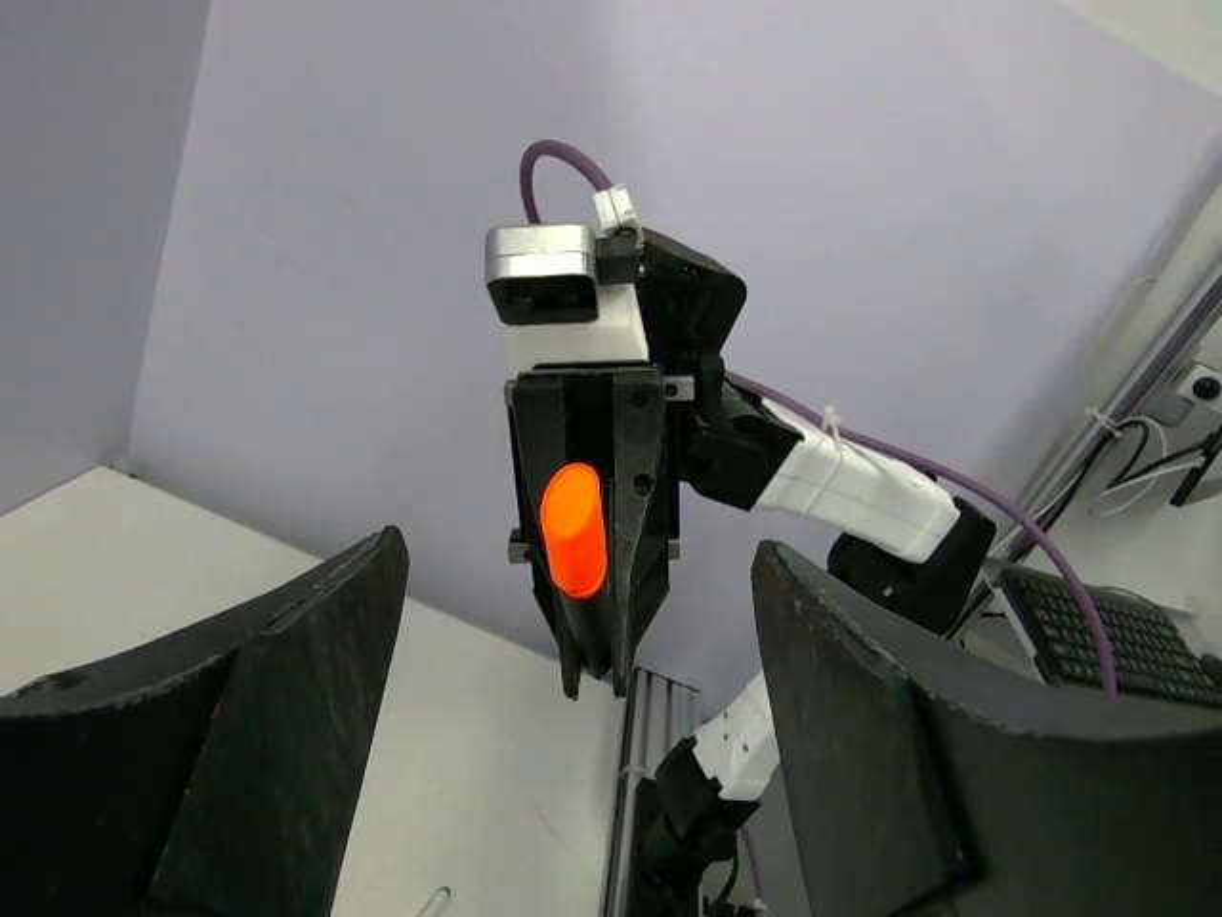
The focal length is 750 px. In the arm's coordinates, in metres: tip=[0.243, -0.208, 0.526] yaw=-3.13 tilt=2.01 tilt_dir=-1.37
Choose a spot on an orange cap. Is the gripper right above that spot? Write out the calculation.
Orange cap: at (575, 530)
Going straight down, the gripper lands: below the picture
Offset right in the picture: about 0.006 m
Offset up in the picture: about 0.055 m
Picture right, in the arm's axes = (cos(yaw), sin(yaw)) = (cos(-3.13), sin(-3.13)) = (-1.000, -0.012)
Picture up, in the arm's axes = (-sin(yaw), cos(yaw)) = (0.012, -1.000)
Move = offset right * picture right + offset up * picture up = 0.006 * (-1.000, -0.012) + 0.055 * (0.012, -1.000) = (-0.005, -0.055) m
Target = tip + move = (0.243, -0.208) + (-0.005, -0.055) = (0.238, -0.263) m
Length of the move = sqrt((-0.005)^2 + (-0.055)^2) = 0.055 m
Lined up (within 0.02 m)? 0.055 >= 0.02, so no
